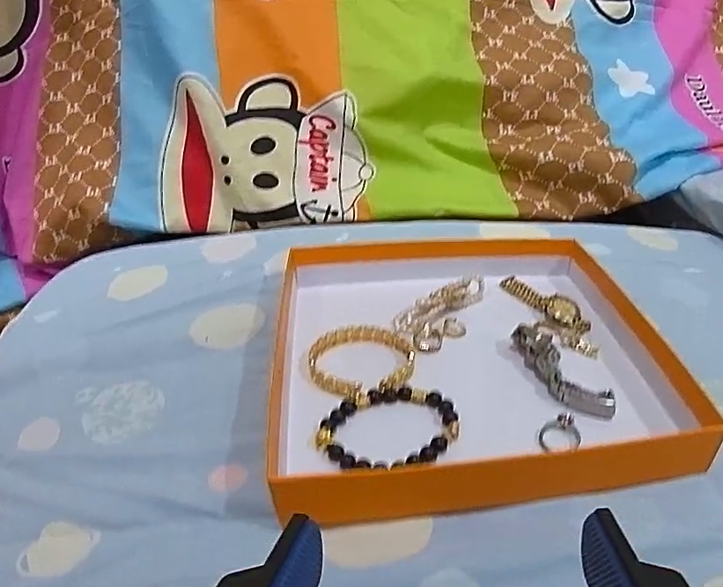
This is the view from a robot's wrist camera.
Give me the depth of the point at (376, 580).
The camera is 18.7 cm from the point at (376, 580).

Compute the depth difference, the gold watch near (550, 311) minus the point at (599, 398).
The gold watch near (550, 311) is farther by 7.9 cm.

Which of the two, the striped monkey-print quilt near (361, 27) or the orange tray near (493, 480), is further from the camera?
The striped monkey-print quilt is further away.

